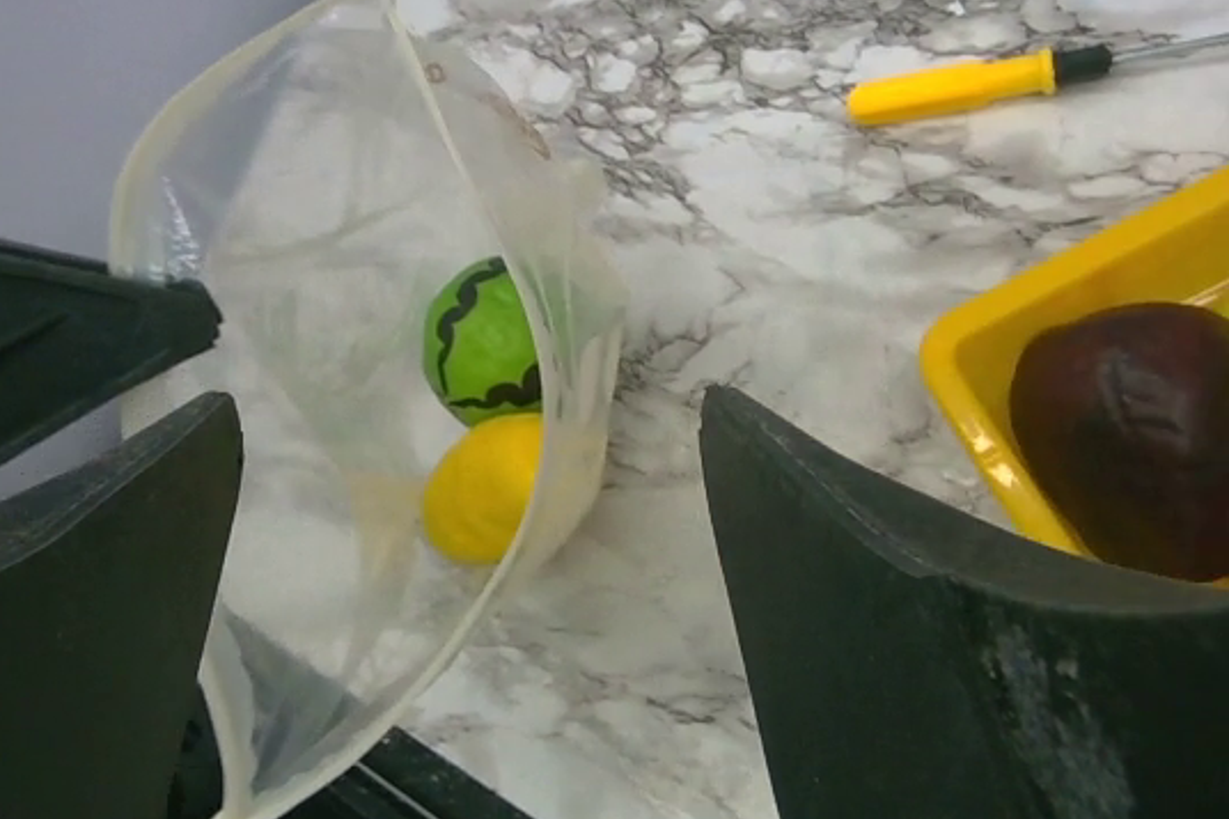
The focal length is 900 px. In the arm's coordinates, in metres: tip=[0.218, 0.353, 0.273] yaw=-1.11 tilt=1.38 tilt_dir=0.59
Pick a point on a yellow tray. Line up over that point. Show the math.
Yellow tray: at (1168, 253)
Where the gripper would land: (860, 597)
Gap right in the image ≈ 0.124 m
Gap up in the image ≈ 0.086 m
Image right, in the arm's axes = (cos(yaw), sin(yaw)) = (cos(-1.11), sin(-1.11)) = (0.445, -0.896)
Image up, in the arm's axes = (-sin(yaw), cos(yaw)) = (0.896, 0.445)
Move = gap right × image right + gap up × image up = 0.124 × (0.445, -0.896) + 0.086 × (0.896, 0.445) = (0.132, -0.073) m
Target = tip + move = (0.218, 0.353) + (0.132, -0.073) = (0.350, 0.280) m
Distance to move = √(0.132² + (-0.073)²) = 0.151 m
Already lined up (within 0.02 m)? 0.151 ≥ 0.02, so no
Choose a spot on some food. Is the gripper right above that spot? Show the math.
Food: at (1122, 393)
Where the gripper would land: (860, 597)
Gap right in the image ≈ 0.100 m
Gap up in the image ≈ 0.039 m
Image right, in the arm's axes = (cos(yaw), sin(yaw)) = (cos(-1.11), sin(-1.11)) = (0.445, -0.896)
Image up, in the arm's axes = (-sin(yaw), cos(yaw)) = (0.896, 0.445)
Move = gap right × image right + gap up × image up = 0.100 × (0.445, -0.896) + 0.039 × (0.896, 0.445) = (0.079, -0.072) m
Target = tip + move = (0.218, 0.353) + (0.079, -0.072) = (0.297, 0.281) m
Distance to move = √(0.079² + (-0.072)²) = 0.107 m
Lined up (within 0.02 m)? 0.107 ≥ 0.02, so no
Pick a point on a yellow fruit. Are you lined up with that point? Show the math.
Yellow fruit: at (480, 489)
Where the gripper would land: (860, 597)
Gap right in the image ≈ -0.120 m
Gap up in the image ≈ 0.043 m
Image right, in the arm's axes = (cos(yaw), sin(yaw)) = (cos(-1.11), sin(-1.11)) = (0.445, -0.896)
Image up, in the arm's axes = (-sin(yaw), cos(yaw)) = (0.896, 0.445)
Move = gap right × image right + gap up × image up = -0.120 × (0.445, -0.896) + 0.043 × (0.896, 0.445) = (-0.015, 0.127) m
Target = tip + move = (0.218, 0.353) + (-0.015, 0.127) = (0.203, 0.480) m
Distance to move = √((-0.015)² + 0.127²) = 0.128 m
Lined up (within 0.02 m)? 0.128 ≥ 0.02, so no
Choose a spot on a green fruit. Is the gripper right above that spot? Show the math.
Green fruit: at (480, 359)
Where the gripper would land: (860, 597)
Gap right in the image ≈ -0.115 m
Gap up in the image ≈ 0.096 m
Image right, in the arm's axes = (cos(yaw), sin(yaw)) = (cos(-1.11), sin(-1.11)) = (0.445, -0.896)
Image up, in the arm's axes = (-sin(yaw), cos(yaw)) = (0.896, 0.445)
Move = gap right × image right + gap up × image up = -0.115 × (0.445, -0.896) + 0.096 × (0.896, 0.445) = (0.035, 0.146) m
Target = tip + move = (0.218, 0.353) + (0.035, 0.146) = (0.253, 0.499) m
Distance to move = √(0.035² + 0.146²) = 0.150 m
Lined up (within 0.02 m)? 0.150 ≥ 0.02, so no
